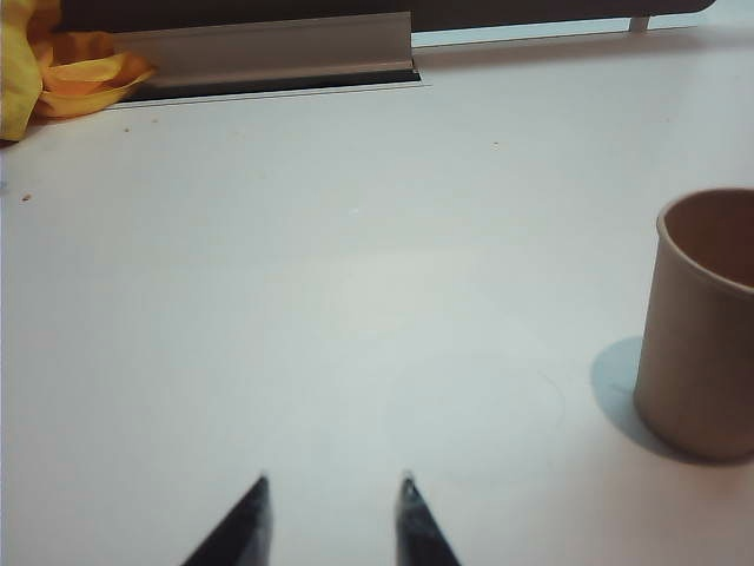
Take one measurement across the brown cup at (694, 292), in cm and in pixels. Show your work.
Actual size ≈ 10.8 cm
Endpoints: (694, 192), (694, 454)
Apparent size = 454 - 192 = 262 px
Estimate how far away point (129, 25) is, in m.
0.68
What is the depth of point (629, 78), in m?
0.59
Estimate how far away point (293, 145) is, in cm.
50.2
